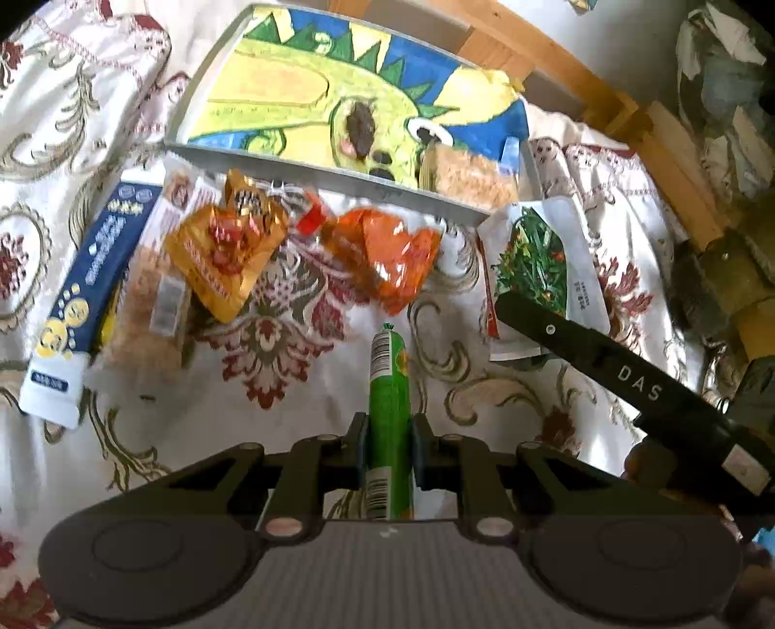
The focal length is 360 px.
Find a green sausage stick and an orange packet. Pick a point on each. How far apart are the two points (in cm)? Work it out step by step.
Green sausage stick: pixel (388, 387), depth: about 14.3 cm
Orange packet: pixel (388, 252), depth: about 22.7 cm
Difference across the image: about 7.4 cm
Depth difference = 22.7 - 14.3 = 8.4 cm
Total distance = sqrt(difference across the image^2 + depth difference^2) = sqrt(7.4^2 + 8.4^2) = 11.2 cm
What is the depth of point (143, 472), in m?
0.140
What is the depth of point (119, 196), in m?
0.179
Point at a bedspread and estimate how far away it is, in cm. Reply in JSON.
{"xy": [301, 387], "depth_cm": 20.9}
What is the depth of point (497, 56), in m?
0.385
